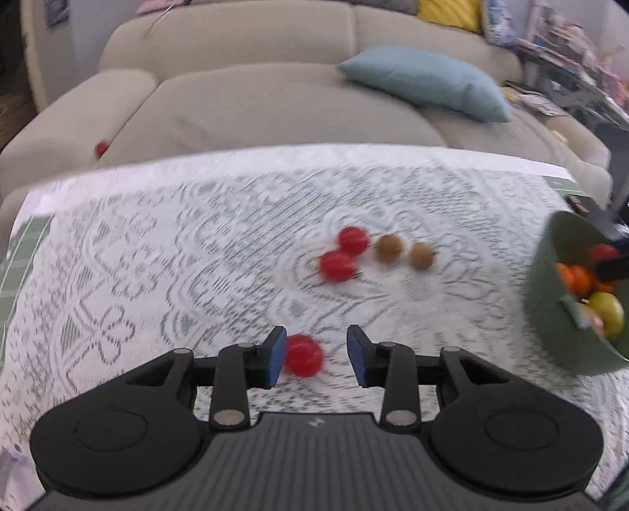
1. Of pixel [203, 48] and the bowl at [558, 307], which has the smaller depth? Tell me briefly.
Closer: the bowl at [558, 307]
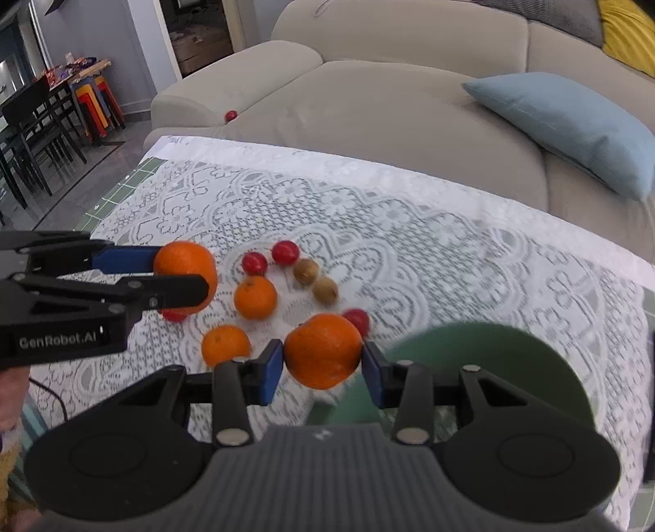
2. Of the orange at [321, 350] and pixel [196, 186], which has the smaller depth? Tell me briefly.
Closer: the orange at [321, 350]
